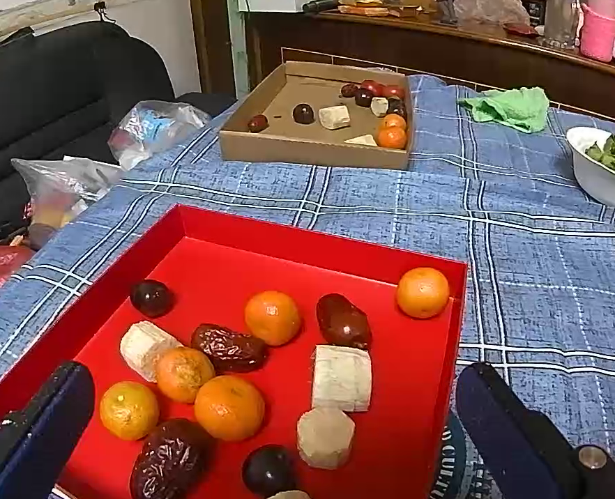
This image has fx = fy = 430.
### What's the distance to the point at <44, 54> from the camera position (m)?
about 0.933 m

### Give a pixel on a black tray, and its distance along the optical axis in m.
not in view

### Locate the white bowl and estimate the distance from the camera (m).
<609, 180>, 0.374 m

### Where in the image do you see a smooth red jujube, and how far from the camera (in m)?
<344, 320>, 0.253 m

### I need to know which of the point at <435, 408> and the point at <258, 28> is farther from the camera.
the point at <258, 28>

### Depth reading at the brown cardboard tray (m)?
about 0.437 m

